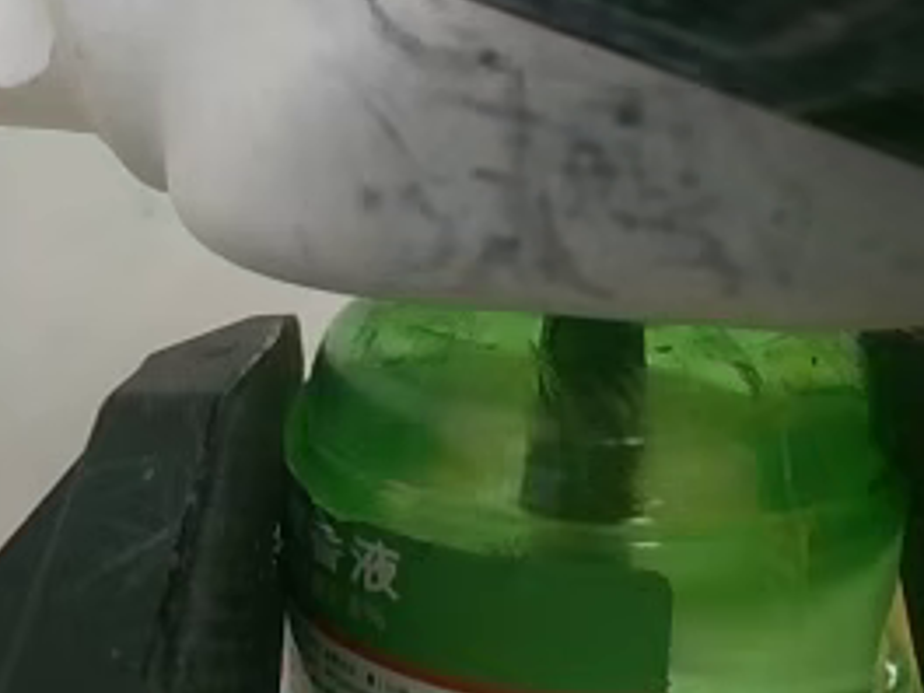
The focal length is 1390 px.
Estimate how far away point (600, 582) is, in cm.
7.3
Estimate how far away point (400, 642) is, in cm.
7.7
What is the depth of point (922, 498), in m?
0.085
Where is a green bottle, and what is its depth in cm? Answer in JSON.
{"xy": [589, 551], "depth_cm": 7.3}
